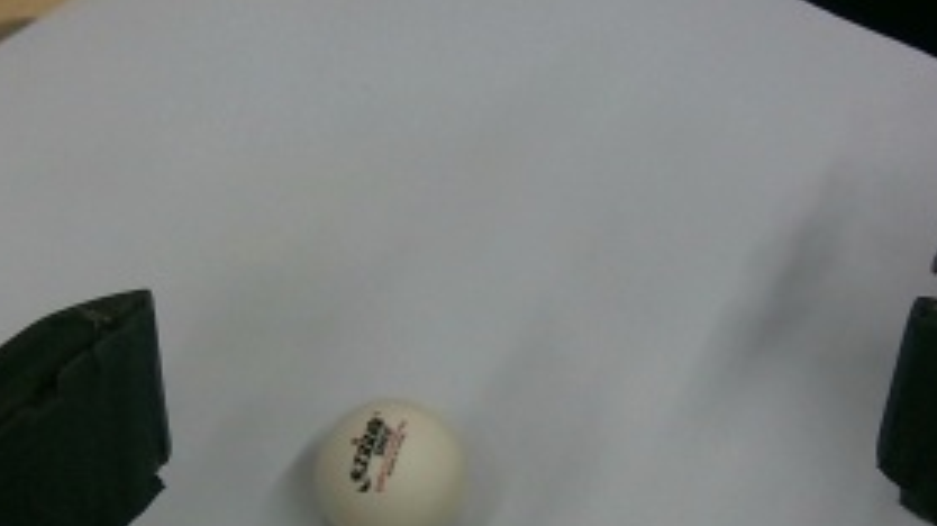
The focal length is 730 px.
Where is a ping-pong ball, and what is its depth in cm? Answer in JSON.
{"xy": [392, 453], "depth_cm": 18.1}
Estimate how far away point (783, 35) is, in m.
0.355
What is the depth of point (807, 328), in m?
0.264
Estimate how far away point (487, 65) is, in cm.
32.1
